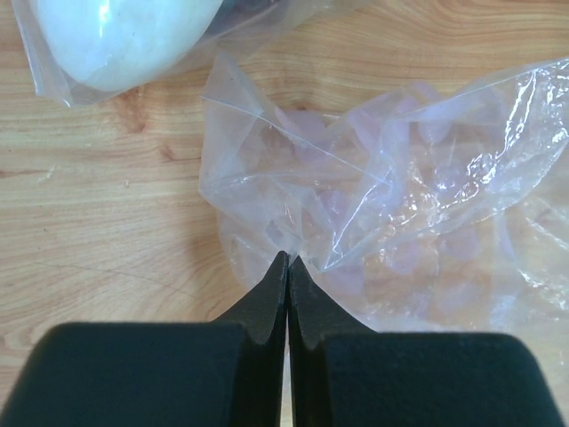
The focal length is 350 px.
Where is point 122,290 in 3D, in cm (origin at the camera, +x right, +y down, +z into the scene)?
(-8.8, 3.9, 18.1)

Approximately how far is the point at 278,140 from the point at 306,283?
0.087 m

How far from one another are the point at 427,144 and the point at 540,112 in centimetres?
8.4

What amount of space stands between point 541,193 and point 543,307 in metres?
0.086

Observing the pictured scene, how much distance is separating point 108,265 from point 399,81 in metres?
0.197

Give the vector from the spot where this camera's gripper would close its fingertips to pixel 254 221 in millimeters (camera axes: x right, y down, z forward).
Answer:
(-16, -18, 20)

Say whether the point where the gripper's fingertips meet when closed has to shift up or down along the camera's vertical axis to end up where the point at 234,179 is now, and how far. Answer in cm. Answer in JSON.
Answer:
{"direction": "up", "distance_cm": 3.8}

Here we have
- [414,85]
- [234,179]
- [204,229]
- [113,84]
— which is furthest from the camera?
[414,85]

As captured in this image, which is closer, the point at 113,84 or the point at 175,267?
the point at 113,84

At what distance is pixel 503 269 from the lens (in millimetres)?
242

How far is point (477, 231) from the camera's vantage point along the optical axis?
23.2 centimetres

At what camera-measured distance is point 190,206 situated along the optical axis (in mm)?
187

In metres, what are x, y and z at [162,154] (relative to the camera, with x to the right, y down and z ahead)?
(-0.067, -0.032, 0.181)

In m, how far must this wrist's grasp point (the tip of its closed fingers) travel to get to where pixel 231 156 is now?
0.059

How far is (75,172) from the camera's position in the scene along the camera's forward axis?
0.561 ft

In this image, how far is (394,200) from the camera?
0.208 m

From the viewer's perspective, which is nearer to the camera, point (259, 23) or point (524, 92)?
point (259, 23)

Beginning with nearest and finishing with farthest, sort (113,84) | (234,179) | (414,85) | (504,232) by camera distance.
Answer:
(113,84), (234,179), (414,85), (504,232)

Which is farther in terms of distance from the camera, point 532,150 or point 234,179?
point 532,150

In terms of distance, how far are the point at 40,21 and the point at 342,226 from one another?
0.151 m

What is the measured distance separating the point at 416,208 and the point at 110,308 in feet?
0.603

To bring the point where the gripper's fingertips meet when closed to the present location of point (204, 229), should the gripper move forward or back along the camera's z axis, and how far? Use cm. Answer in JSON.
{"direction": "forward", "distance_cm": 4.0}

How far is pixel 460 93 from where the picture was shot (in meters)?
0.215

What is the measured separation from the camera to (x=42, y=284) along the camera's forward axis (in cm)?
17.1

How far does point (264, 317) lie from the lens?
83 mm

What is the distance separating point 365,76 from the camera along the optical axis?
8.13 inches

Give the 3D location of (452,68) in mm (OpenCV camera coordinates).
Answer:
(104, -95, 221)
